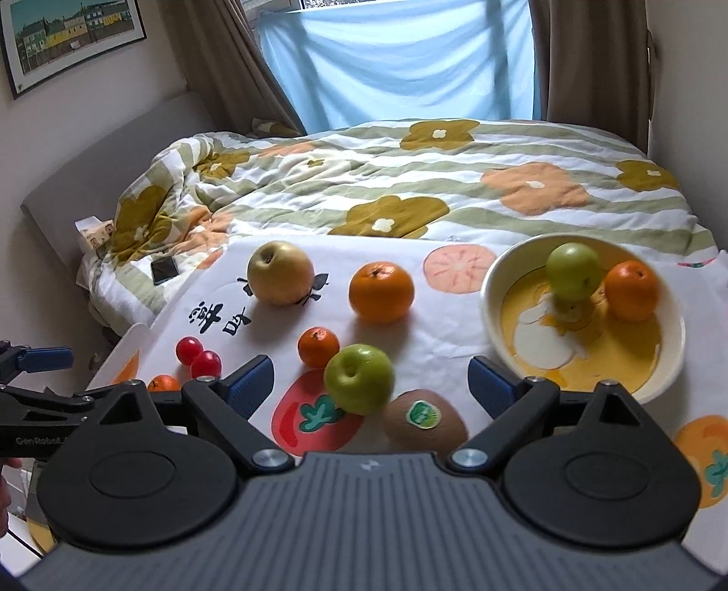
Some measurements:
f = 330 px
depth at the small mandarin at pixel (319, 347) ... 0.28 meters.
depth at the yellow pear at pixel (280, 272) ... 0.33 meters.
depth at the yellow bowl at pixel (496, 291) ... 0.29 meters.
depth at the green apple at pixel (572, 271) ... 0.26 meters.
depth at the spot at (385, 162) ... 1.04 meters.
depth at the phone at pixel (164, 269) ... 0.85 meters.
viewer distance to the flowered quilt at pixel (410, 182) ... 0.88 meters.
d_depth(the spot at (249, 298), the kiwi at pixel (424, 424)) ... 0.18 meters.
